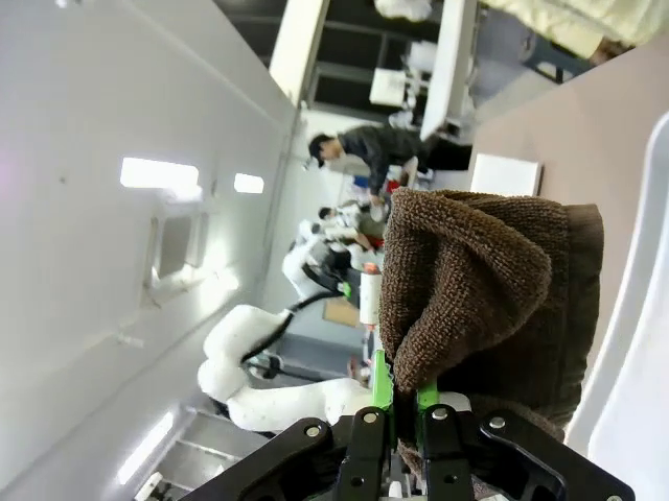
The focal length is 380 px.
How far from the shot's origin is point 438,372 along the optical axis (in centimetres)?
11.1

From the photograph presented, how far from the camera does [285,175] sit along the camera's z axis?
5.655 meters

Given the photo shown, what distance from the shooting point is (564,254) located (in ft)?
0.379

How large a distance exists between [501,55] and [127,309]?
140.83 inches

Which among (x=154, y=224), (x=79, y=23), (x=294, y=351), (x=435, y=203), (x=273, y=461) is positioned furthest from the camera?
(x=294, y=351)

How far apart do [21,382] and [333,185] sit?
4856 mm

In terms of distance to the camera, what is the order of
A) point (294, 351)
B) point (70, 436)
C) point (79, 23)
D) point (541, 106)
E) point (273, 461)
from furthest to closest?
point (294, 351) > point (70, 436) > point (79, 23) > point (541, 106) > point (273, 461)

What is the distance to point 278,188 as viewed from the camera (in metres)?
5.644

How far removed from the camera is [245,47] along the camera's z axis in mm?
3443

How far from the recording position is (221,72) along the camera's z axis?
121.38 inches

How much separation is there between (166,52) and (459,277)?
2.791 m

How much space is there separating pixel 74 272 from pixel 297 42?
15.990 ft

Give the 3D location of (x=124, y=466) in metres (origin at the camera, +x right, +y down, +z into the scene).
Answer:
(-1.626, 1.628, 2.434)

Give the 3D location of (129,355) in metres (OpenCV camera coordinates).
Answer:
(-1.489, 0.697, 2.525)

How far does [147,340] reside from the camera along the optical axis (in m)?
2.799

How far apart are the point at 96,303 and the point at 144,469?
5.617 ft

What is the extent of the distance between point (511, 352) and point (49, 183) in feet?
6.697

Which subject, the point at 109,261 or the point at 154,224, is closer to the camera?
the point at 109,261

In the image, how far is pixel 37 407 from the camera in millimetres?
1530

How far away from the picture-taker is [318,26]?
5150mm

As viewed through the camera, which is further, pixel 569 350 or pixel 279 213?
pixel 279 213

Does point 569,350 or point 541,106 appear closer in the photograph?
point 569,350

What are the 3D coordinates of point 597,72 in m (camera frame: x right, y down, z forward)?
(0.354, -0.250, 0.368)
